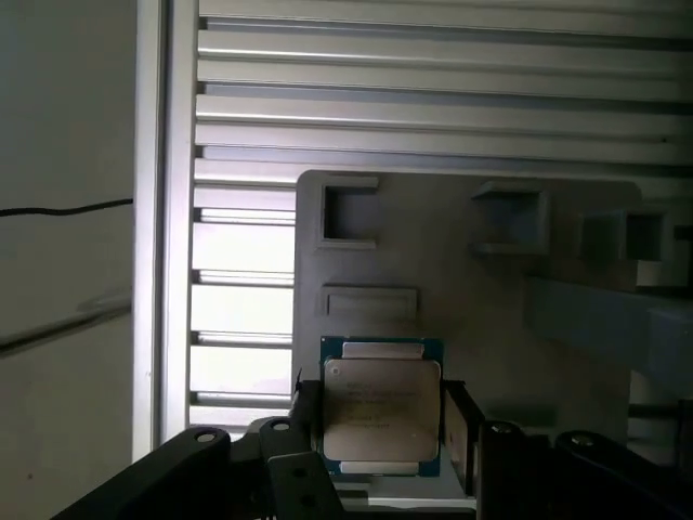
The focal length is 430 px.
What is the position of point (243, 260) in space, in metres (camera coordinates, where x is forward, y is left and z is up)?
(0.274, 0.067, 0.003)

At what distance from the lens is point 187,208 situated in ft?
0.89

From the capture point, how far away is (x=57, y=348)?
112.8 cm

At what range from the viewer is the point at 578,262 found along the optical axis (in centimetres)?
26.8

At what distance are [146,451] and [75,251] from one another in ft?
3.41

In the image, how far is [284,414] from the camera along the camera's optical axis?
0.912ft

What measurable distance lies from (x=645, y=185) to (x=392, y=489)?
0.26 meters

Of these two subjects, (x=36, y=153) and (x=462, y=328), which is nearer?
(x=462, y=328)

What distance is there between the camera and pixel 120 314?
1127 millimetres

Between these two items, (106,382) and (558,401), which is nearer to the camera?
(558,401)

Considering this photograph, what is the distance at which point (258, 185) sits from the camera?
0.27 meters

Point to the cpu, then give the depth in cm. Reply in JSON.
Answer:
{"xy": [382, 407], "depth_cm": 15.5}

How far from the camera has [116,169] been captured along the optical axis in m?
1.12

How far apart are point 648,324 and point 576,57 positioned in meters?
0.20

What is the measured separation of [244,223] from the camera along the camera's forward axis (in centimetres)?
27.3

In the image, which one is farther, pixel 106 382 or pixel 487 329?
pixel 106 382

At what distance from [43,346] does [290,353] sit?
3.802 ft

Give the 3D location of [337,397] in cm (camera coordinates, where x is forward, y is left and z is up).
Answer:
(15.5, 0.4, -4.8)
